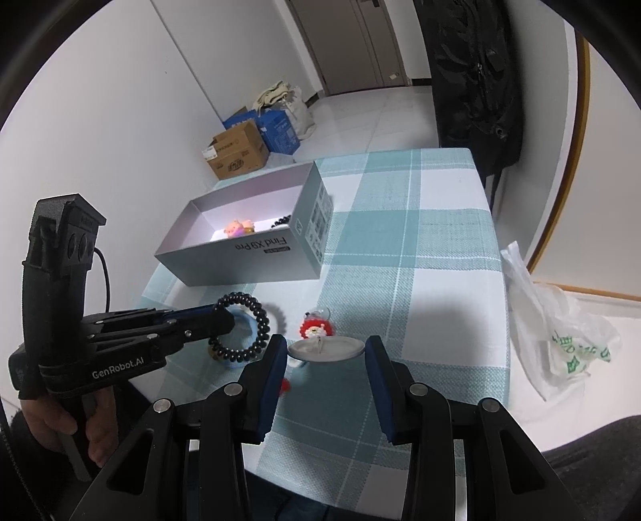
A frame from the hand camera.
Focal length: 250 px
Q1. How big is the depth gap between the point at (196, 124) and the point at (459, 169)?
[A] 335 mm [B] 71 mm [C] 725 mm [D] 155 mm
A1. [C]

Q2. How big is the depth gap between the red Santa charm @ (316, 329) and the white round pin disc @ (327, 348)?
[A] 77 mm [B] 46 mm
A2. [B]

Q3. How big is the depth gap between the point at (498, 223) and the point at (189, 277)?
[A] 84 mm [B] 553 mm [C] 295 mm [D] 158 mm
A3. [C]

